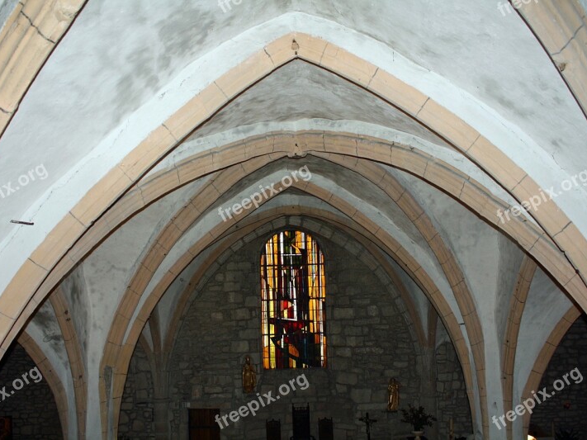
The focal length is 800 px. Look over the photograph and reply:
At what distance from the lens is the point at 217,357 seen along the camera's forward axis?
553 inches

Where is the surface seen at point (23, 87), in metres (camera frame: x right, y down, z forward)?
(-1.28, -0.63, 3.78)

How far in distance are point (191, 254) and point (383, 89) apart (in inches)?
196

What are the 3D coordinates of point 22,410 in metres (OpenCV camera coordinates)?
(-4.71, 3.32, 13.90)

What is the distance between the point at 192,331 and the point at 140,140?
881 centimetres

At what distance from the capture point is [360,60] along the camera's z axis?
5624mm

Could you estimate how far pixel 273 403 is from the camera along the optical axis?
45.7 feet

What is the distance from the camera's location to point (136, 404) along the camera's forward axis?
14026 mm

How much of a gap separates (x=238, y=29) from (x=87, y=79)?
118cm

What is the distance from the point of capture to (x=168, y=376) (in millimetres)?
13909

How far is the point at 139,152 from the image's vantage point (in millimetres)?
5696

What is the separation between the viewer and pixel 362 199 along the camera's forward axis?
9.83 metres

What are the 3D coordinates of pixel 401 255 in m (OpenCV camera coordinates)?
(1.35, 0.44, 10.01)

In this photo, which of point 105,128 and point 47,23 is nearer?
point 47,23

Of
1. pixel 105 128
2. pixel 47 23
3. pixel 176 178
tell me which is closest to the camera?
pixel 47 23

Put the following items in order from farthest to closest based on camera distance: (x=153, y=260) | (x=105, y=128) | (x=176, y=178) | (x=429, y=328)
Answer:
(x=429, y=328) > (x=153, y=260) > (x=176, y=178) > (x=105, y=128)

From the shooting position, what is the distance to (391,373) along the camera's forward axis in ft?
45.4

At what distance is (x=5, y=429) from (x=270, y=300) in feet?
16.7

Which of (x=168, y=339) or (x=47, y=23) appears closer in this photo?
(x=47, y=23)

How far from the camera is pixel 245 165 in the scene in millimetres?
8299

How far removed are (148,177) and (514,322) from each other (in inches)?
176

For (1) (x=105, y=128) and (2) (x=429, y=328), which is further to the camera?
(2) (x=429, y=328)

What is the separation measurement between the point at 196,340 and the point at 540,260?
851cm
